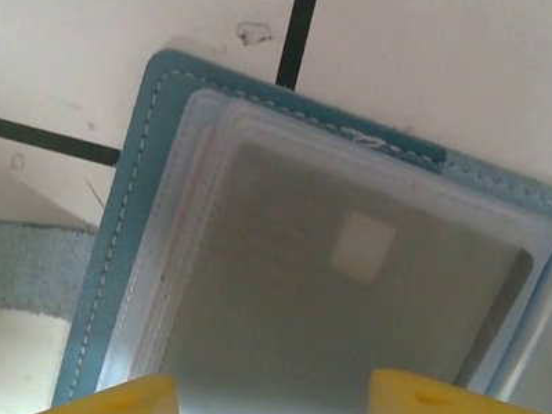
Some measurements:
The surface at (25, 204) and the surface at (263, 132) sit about 5.6 cm from each other.
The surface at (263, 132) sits 9.9 cm from the camera.
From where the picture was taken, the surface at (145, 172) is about 10.6 cm away.
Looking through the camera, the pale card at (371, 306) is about 10.3 cm away.
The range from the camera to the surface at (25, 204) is 11.6 cm.
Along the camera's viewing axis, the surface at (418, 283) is 10.1 cm out.
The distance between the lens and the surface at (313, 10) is 10.0 cm.
